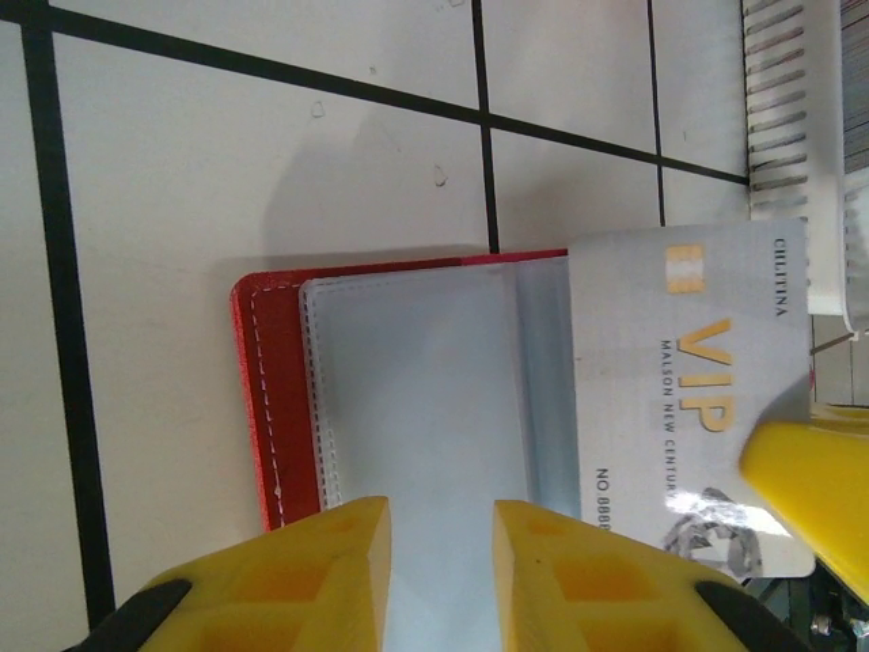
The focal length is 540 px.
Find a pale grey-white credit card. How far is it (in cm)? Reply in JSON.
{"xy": [693, 313], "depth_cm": 12.8}
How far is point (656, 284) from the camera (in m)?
0.129
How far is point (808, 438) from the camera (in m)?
0.118
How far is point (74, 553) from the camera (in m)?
0.084
